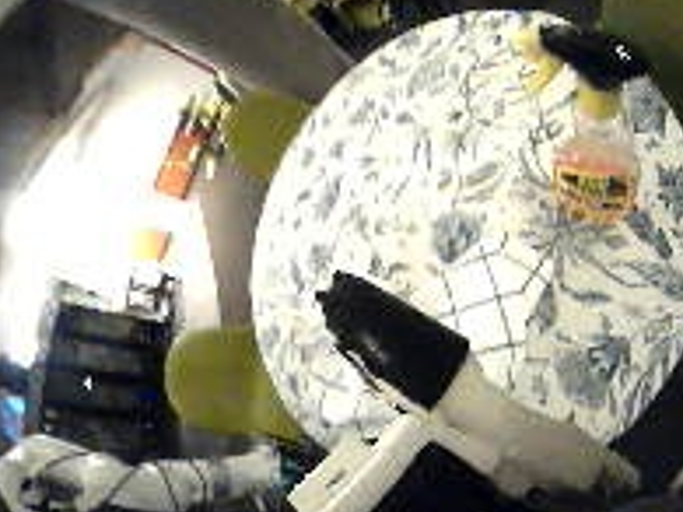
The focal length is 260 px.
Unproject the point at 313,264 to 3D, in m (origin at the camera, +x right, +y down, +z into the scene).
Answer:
(-0.060, 0.019, 0.566)

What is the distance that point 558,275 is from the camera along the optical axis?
261 millimetres

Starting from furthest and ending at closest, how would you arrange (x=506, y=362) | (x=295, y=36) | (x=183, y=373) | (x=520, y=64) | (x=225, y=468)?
(x=295, y=36) > (x=183, y=373) > (x=225, y=468) > (x=520, y=64) > (x=506, y=362)

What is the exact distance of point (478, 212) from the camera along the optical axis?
35.3 cm

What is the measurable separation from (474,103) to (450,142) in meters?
0.087

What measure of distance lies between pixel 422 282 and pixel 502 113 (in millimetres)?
297

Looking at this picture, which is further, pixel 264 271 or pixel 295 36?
pixel 295 36

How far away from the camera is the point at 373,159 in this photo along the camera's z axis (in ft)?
1.735

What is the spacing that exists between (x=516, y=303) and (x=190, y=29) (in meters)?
1.895

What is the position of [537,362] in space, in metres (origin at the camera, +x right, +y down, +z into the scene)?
(0.226, 0.122, 0.251)

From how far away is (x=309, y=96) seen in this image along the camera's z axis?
1.611 metres

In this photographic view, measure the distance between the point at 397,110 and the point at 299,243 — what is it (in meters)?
0.372

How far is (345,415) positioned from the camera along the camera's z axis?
293 mm

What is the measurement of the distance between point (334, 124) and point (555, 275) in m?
0.617

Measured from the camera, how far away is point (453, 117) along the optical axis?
416 mm

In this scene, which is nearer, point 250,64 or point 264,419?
point 264,419

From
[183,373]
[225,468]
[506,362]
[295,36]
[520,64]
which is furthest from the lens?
[295,36]

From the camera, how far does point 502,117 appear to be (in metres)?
0.351

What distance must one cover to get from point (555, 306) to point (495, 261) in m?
0.091

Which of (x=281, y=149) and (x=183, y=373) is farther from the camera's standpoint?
(x=281, y=149)

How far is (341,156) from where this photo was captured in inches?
23.87

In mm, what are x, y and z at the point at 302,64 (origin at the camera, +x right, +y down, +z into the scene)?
(-228, -1207, 1435)

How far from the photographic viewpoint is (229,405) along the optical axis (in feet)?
3.187
